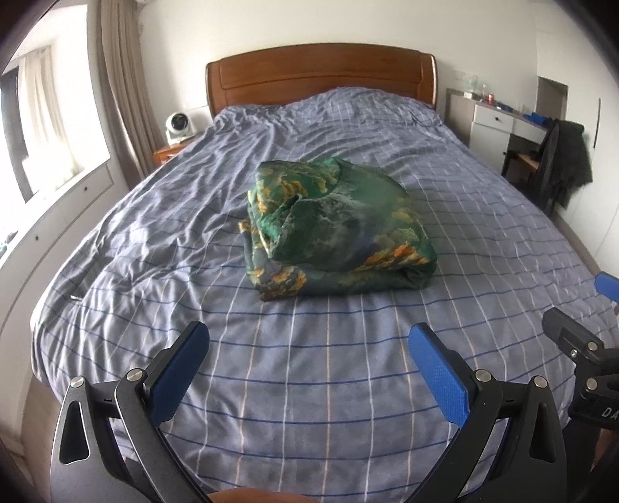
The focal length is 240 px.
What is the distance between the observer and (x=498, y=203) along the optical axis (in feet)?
1.706

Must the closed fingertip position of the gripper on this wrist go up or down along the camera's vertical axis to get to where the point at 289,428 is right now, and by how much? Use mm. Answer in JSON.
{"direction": "down", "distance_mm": 158}

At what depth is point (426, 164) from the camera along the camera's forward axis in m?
0.747

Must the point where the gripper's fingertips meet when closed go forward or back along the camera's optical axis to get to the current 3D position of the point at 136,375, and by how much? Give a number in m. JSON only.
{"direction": "back", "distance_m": 0.068}

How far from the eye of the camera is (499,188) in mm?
594

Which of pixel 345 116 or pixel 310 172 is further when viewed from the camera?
pixel 345 116

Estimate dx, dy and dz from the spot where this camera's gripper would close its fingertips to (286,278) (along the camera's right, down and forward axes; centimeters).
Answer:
(-3.0, -0.3, 21.8)

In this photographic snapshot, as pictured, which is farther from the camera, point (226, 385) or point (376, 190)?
point (376, 190)

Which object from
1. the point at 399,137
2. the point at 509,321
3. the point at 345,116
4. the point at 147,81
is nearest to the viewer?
the point at 509,321

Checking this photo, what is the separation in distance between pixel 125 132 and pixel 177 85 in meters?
0.651

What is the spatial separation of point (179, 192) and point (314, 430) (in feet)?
2.437

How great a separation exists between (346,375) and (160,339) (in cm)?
28.5

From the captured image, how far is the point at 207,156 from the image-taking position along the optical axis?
94.6cm

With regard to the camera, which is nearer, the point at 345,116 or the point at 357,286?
the point at 357,286

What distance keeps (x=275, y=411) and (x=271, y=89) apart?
76.83 inches

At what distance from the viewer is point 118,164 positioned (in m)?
1.605

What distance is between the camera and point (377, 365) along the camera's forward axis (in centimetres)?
26.4

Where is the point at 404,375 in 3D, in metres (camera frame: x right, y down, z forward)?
(0.116, 0.141, 0.244)

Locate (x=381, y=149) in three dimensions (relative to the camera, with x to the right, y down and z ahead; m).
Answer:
(0.301, -0.437, 0.878)

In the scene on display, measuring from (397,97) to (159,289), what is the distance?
174.9 cm

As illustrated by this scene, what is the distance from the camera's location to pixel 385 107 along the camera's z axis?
1.246 meters

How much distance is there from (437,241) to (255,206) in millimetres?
341

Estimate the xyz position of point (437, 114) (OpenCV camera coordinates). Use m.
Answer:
(0.821, -0.901, 1.157)

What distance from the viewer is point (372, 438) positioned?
0.195m

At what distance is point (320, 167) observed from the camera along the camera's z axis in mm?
423

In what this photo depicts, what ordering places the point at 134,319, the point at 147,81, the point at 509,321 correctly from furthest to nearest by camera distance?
the point at 147,81 → the point at 134,319 → the point at 509,321

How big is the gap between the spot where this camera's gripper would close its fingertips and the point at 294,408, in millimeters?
178
